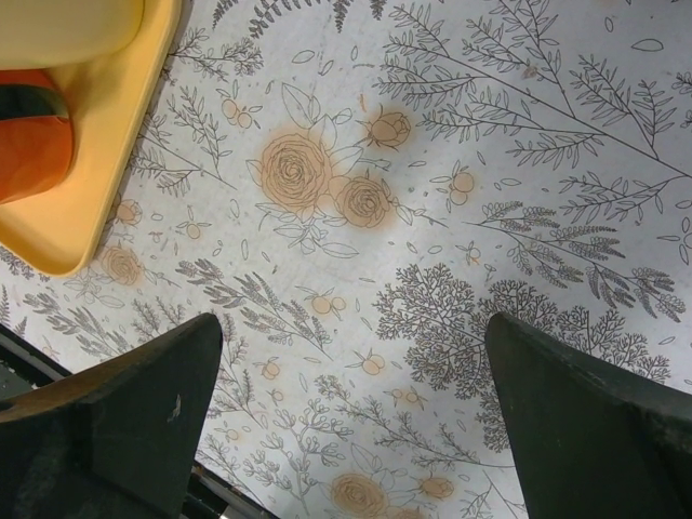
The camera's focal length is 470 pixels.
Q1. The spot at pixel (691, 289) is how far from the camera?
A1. The estimated depth of the spot at pixel (691, 289) from the camera is 8.4 in.

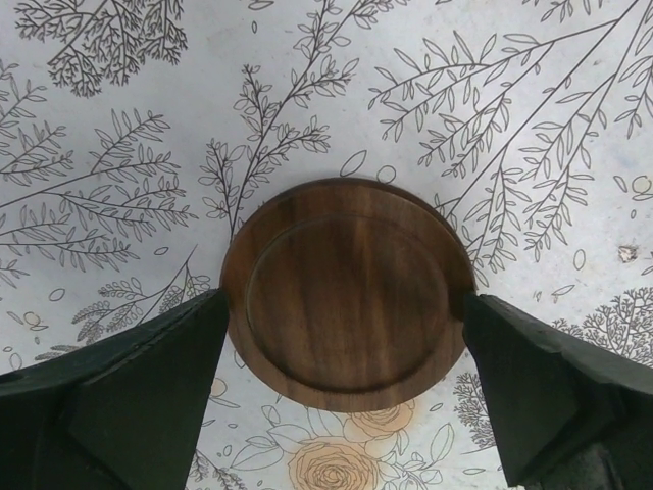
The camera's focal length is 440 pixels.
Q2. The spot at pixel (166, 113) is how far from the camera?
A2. The estimated depth of the spot at pixel (166, 113) from the camera is 5.6 in.

